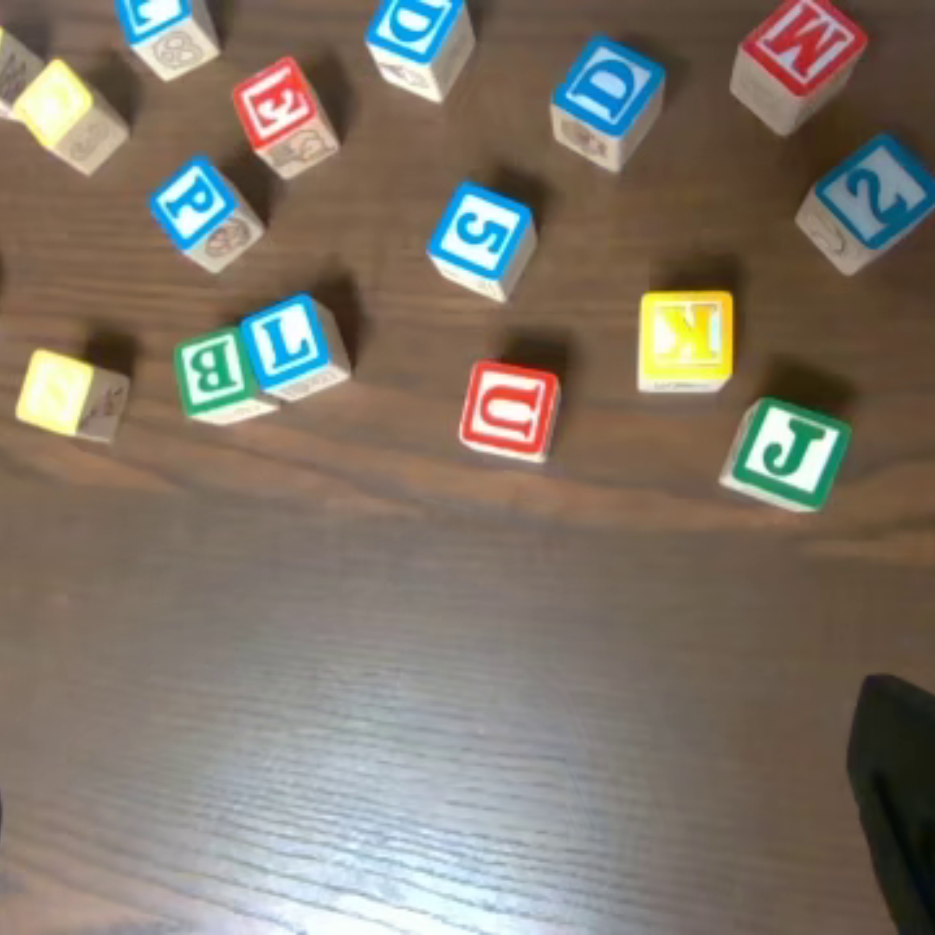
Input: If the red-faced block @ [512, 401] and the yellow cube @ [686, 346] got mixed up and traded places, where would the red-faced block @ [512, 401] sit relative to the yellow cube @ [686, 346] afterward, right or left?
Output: Right.
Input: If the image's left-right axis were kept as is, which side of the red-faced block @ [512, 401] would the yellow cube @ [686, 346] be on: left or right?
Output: Right.
